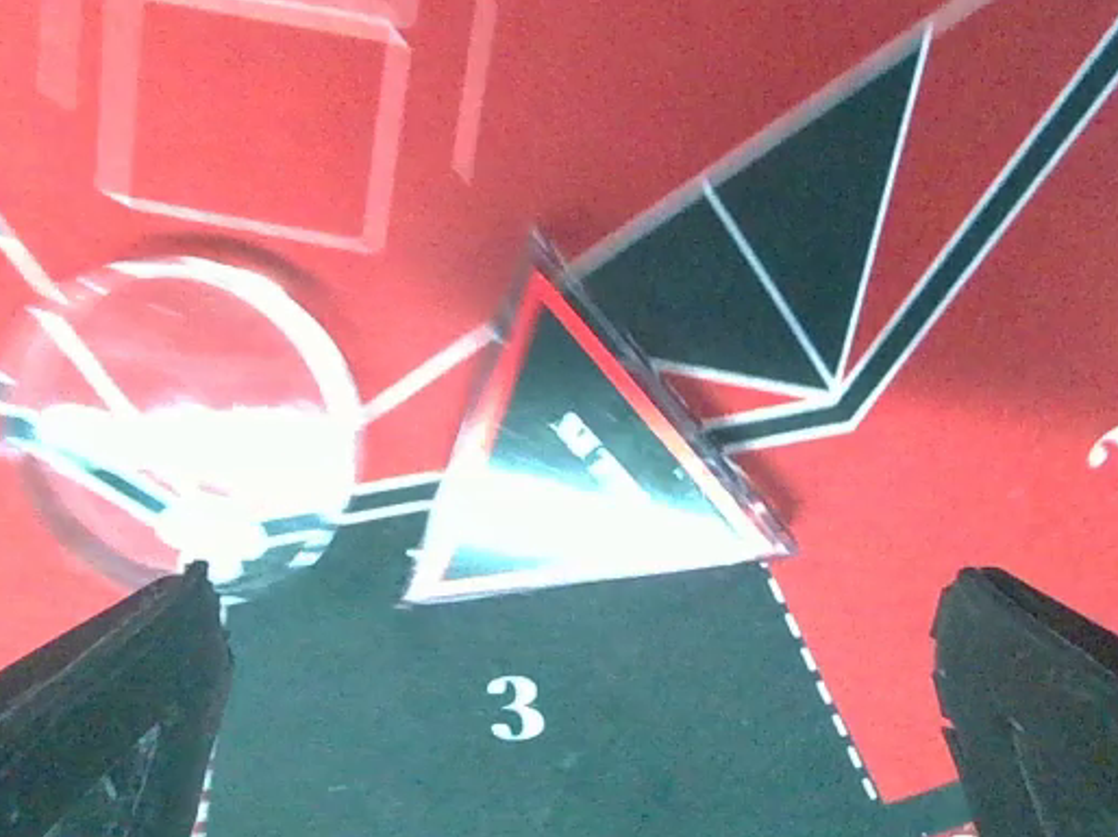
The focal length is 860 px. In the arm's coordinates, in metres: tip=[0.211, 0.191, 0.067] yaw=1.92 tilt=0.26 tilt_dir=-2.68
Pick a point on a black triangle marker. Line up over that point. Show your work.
Black triangle marker: at (586, 479)
Where the gripper would land: (586, 471)
Error right in the picture ≈ 0.001 m
Error up in the picture ≈ -0.001 m
Picture right, in the arm's axes = (cos(yaw), sin(yaw)) = (cos(1.92), sin(1.92)) = (-0.342, 0.940)
Picture up, in the arm's axes = (-sin(yaw), cos(yaw)) = (-0.940, -0.342)
Move = error right * picture right + error up * picture up = 0.001 * (-0.342, 0.940) + (-0.001) * (-0.940, -0.342) = (0.001, 0.001) m
Target = tip + move = (0.211, 0.191) + (0.001, 0.001) = (0.212, 0.192) m
Length of the move = sqrt(0.001^2 + 0.001^2) = 0.001 m
Lined up before the move (within 0.02 m)? 0.001 < 0.02, so yes
